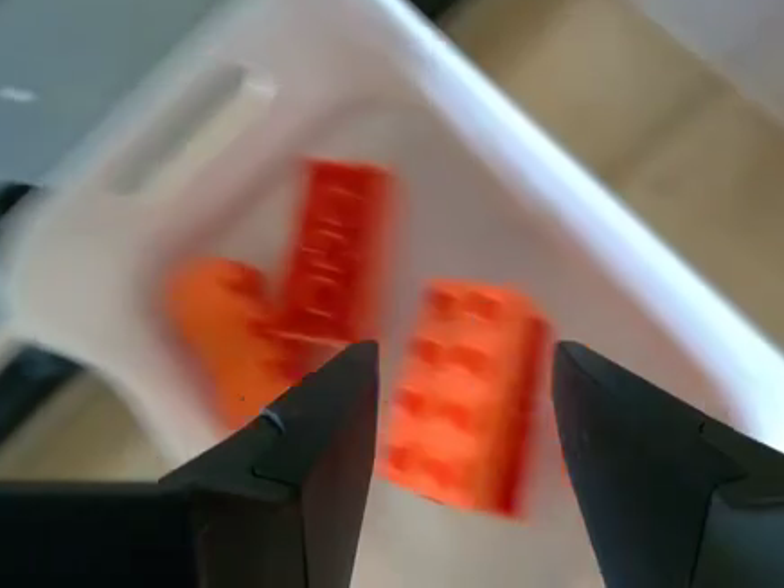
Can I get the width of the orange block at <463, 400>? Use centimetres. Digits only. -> 4.2
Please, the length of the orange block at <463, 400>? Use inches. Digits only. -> 2.5
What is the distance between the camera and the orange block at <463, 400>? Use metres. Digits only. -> 0.167
